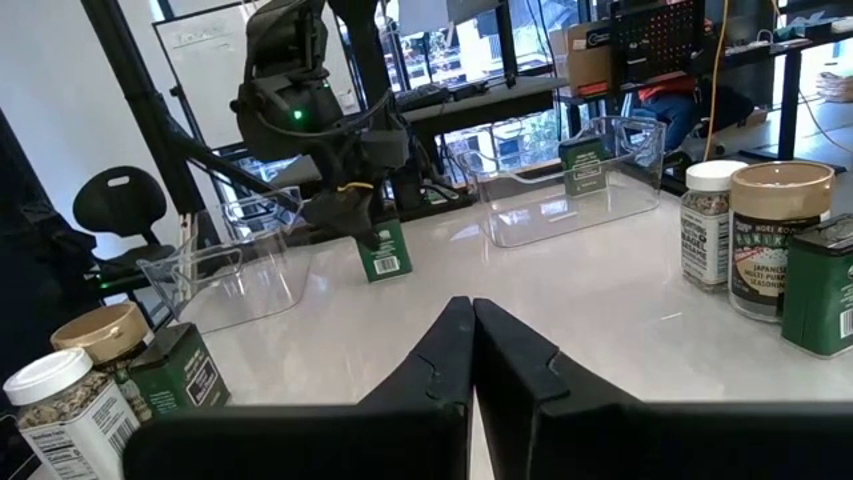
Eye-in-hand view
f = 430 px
If you push the tan-lidded jar at (780,188) sideways from its right side, as seen from the camera, does it move away from the gripper or toward the gripper?
Toward the gripper
Scanning this image left to right, as in English, would you reach the tan-lidded jar at (780,188) after or before the centre?
After
A puck slides from the dark green box at (176,375) horizontally toward the left border of the image. Will it go over the image's central vertical line?
No
